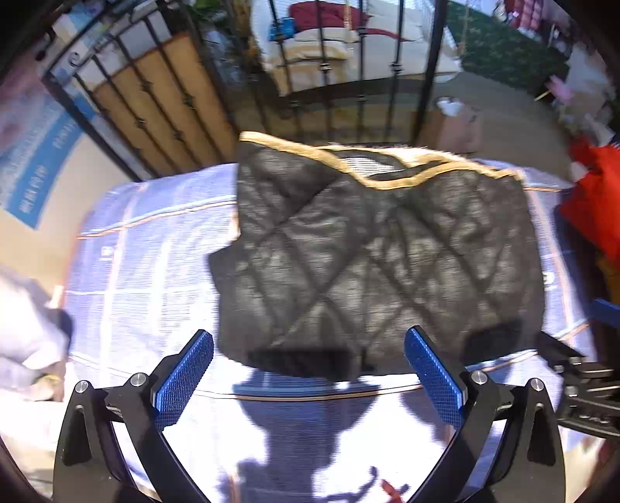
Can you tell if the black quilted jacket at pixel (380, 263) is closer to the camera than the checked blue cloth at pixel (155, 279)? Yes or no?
yes
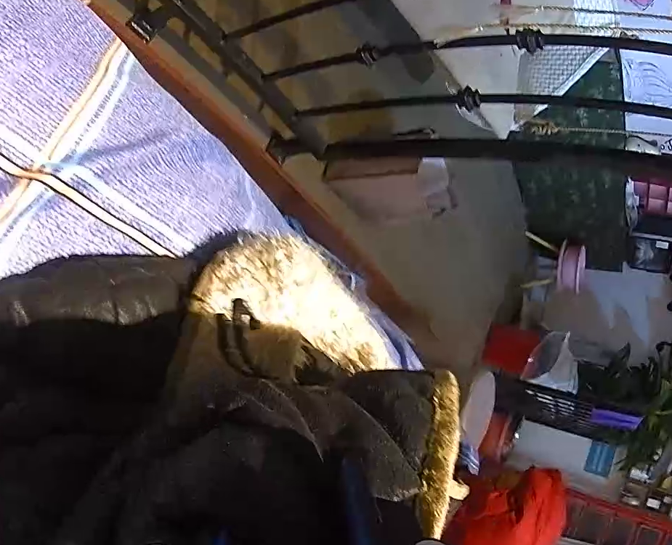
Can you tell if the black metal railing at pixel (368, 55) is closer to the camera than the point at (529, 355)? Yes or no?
yes
